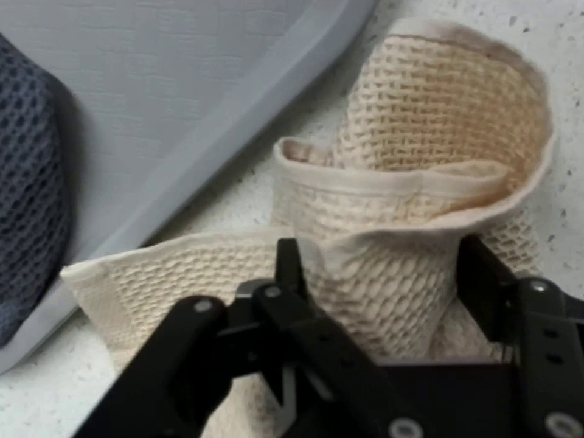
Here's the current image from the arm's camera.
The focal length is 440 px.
### Does the camera see the crumpled cream cloth @ (436, 110) at a greater distance than the spot at (131, 148)? True or false?
false

### From the camera, how far is the spot at (161, 148)?
~18.3cm

### Depth of the spot at (36, 303) from the viewer?
~20.1cm

### camera to the spot at (206, 73) distance pls
~17.1cm

### Depth-wise, the spot at (55, 293) or the spot at (460, 204): which comes first?
the spot at (460, 204)

### Where along the depth axis is the spot at (403, 146), counting from the camera?
~14.8cm

### Any idea how far the spot at (161, 148) is from the crumpled cream cloth @ (436, 110)?
~10.8cm

